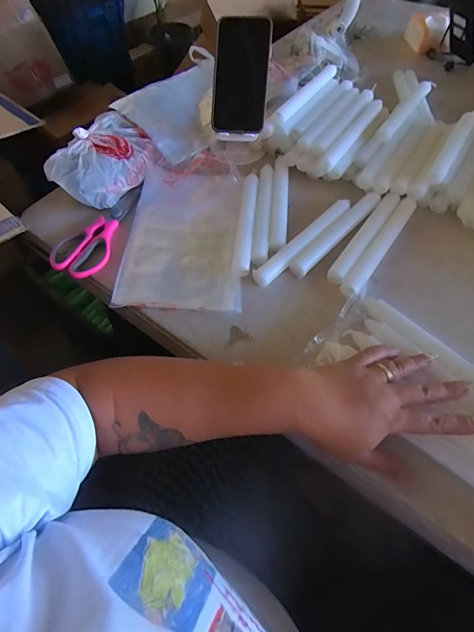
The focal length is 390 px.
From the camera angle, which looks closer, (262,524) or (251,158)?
(262,524)

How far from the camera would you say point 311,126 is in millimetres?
594

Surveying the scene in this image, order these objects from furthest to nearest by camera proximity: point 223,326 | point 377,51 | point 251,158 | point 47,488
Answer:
1. point 377,51
2. point 251,158
3. point 223,326
4. point 47,488

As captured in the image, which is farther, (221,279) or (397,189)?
(397,189)

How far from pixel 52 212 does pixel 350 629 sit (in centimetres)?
63.7

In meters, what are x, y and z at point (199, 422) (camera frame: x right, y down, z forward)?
(-0.034, 0.090, 0.348)

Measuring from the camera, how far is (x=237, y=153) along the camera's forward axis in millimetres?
634

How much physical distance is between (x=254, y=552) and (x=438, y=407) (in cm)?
26.6

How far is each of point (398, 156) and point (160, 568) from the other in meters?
0.593

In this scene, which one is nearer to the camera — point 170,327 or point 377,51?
point 170,327

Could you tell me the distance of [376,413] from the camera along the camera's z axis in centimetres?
35.2

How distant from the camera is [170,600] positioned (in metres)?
0.239

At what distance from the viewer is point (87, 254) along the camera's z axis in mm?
502

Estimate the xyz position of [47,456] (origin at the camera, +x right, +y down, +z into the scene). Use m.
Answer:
(-0.136, 0.098, 0.280)

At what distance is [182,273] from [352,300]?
0.678 ft

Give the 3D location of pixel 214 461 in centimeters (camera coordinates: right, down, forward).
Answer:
(-3.2, 19.1, 54.6)

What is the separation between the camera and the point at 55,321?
101.4 cm

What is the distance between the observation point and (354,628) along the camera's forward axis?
1.557ft

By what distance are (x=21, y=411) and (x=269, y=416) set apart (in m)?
0.198

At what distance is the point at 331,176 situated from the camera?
22.67 inches

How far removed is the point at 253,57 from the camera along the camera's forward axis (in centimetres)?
52.6

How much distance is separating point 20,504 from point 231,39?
1.974 feet

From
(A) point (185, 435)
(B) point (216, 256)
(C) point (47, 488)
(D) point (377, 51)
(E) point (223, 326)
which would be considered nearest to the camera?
(C) point (47, 488)
